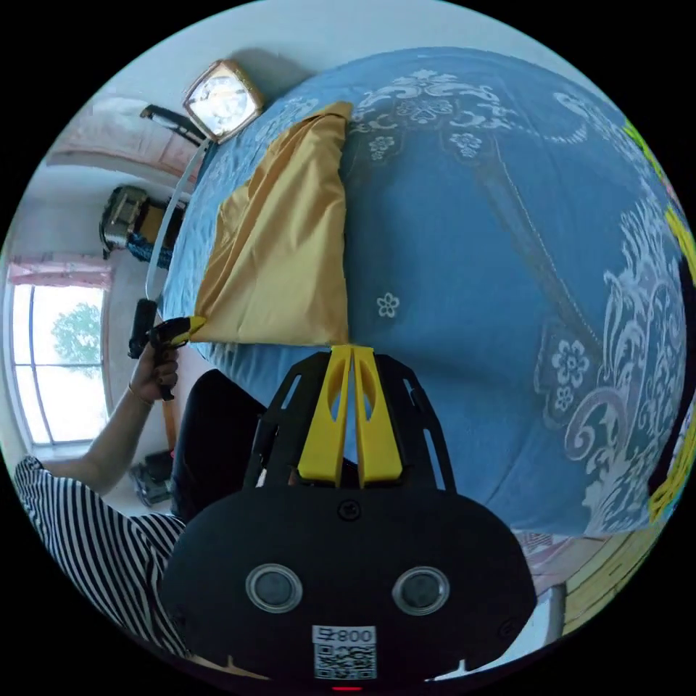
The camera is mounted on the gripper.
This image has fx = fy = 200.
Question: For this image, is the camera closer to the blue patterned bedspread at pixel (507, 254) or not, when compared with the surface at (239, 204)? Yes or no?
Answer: Yes

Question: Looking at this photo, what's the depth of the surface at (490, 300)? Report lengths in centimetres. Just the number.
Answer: 12.8

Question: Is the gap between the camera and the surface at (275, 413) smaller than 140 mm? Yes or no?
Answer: Yes

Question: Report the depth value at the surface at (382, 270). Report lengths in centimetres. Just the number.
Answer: 17.0

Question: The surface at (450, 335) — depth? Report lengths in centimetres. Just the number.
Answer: 14.2

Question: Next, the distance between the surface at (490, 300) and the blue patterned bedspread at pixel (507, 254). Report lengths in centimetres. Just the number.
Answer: 4.3

